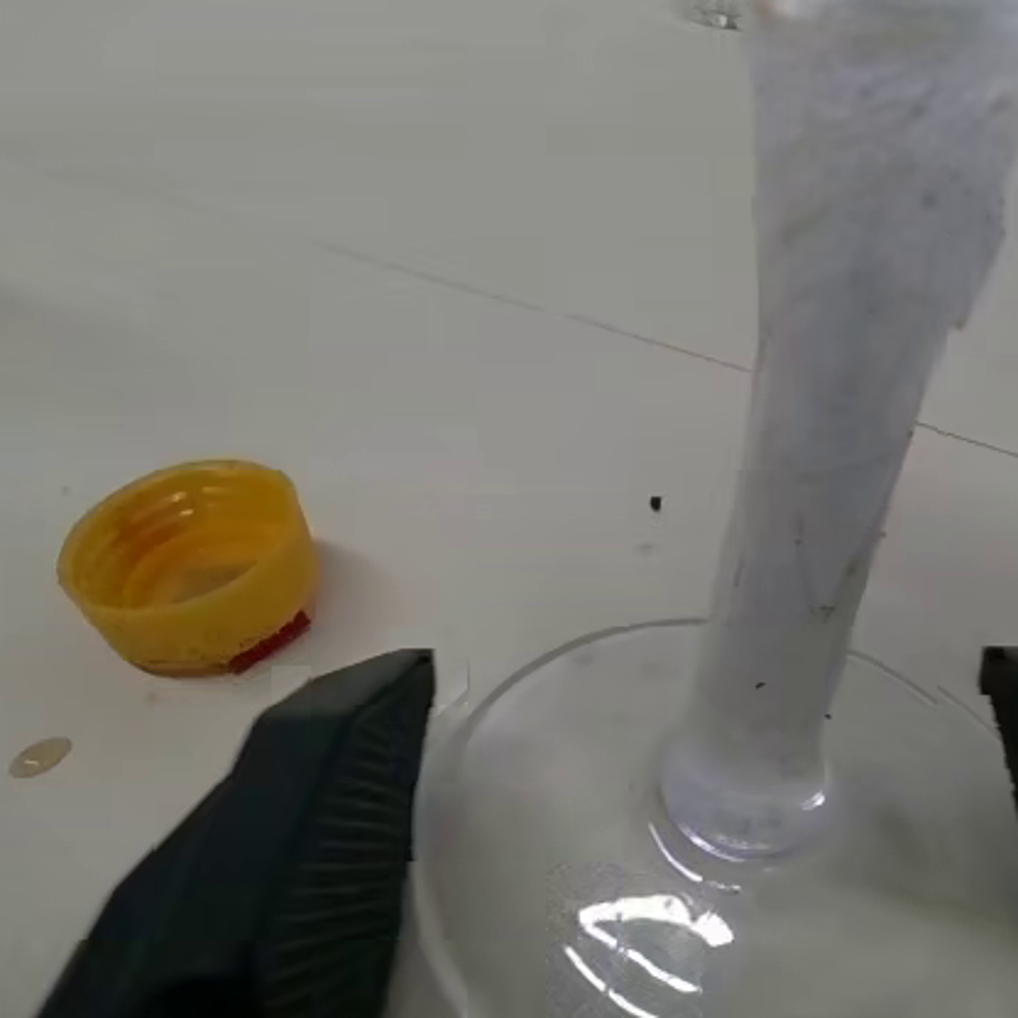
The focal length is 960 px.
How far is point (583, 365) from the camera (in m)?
0.19
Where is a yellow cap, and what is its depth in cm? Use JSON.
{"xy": [192, 564], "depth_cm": 13.0}
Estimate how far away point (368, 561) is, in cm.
13.9
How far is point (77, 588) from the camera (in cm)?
11.5
